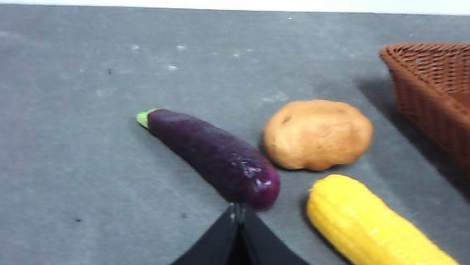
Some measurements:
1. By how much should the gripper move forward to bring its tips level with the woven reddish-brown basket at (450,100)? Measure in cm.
21.0
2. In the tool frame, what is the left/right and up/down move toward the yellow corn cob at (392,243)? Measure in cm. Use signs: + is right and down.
[9.2, 6.4]
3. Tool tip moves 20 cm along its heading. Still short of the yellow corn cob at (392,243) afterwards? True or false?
False.
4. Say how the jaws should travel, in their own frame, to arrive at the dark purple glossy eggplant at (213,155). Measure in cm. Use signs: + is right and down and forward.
[-2.0, 4.0, 15.2]
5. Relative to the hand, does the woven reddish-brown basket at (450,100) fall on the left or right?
right
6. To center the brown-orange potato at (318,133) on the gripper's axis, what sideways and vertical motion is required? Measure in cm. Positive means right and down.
[6.6, 3.0]
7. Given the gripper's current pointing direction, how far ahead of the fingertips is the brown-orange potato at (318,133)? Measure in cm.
17.5
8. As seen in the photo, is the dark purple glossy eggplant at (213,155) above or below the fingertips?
Above.
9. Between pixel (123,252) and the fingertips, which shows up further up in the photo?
The fingertips.
